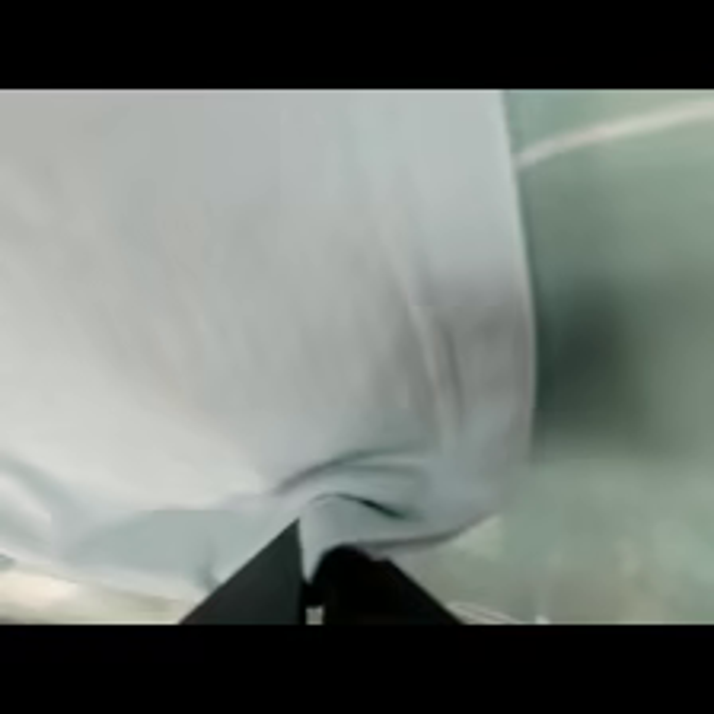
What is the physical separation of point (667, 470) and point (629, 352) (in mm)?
30

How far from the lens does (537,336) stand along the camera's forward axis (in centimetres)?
13.4

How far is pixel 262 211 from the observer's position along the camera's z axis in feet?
0.451

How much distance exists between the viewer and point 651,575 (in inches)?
6.57

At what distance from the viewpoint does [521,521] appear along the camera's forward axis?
17.4 centimetres

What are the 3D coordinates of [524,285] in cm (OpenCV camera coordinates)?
(3.7, -1.9, 12.8)

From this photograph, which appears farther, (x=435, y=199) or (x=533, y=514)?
(x=533, y=514)

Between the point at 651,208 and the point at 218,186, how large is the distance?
0.244 ft

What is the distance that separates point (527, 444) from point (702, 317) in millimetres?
47

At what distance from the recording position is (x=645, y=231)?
0.364 feet

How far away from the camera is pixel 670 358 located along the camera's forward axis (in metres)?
0.125

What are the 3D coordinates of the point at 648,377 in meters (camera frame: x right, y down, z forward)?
(0.060, -0.003, 0.129)

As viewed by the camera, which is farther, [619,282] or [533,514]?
[533,514]

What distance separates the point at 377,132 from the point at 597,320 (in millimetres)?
49

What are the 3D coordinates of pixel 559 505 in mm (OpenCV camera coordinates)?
(56, 24, 164)

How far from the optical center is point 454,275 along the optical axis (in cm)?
13.2

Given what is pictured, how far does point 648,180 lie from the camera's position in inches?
4.16

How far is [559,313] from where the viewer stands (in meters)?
0.128

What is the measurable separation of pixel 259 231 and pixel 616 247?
6.4cm
